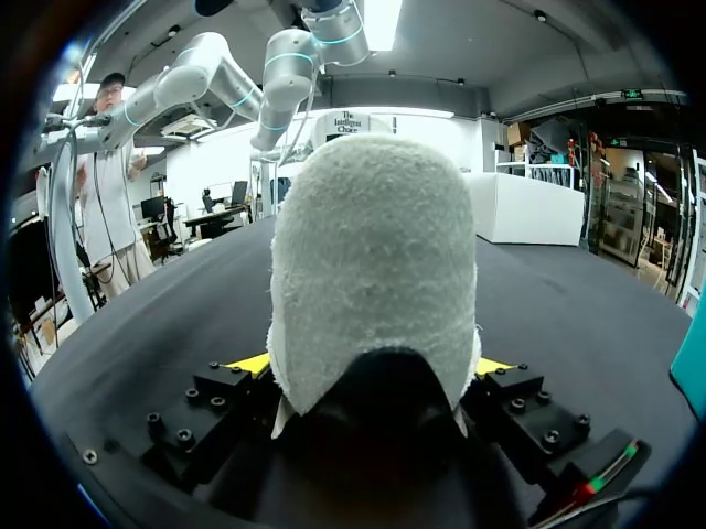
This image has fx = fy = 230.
Q: The point at (226, 292) is how far from the camera?
[A] 10cm [B] 15cm [C] 6cm [D] 23cm
A: [D] 23cm
Q: Which of these is closer to the viewer: the point at (474, 165) or the point at (477, 324)?
[A] the point at (477, 324) [B] the point at (474, 165)
A: [A] the point at (477, 324)
Q: The point at (468, 279) — depth?
[A] 11cm [B] 2cm [C] 4cm [D] 6cm
A: [D] 6cm
Q: From where this photo was taken, how far away is the point at (377, 365)?
[A] 5cm [B] 11cm
A: [A] 5cm
Q: Compare the depth of the point at (441, 301) and the point at (242, 357). Which is farther?
[A] the point at (242, 357) [B] the point at (441, 301)
A: [A] the point at (242, 357)
Q: how far apart the point at (468, 279) and the point at (377, 365)
[A] 6cm [B] 4cm [C] 12cm
A: [B] 4cm
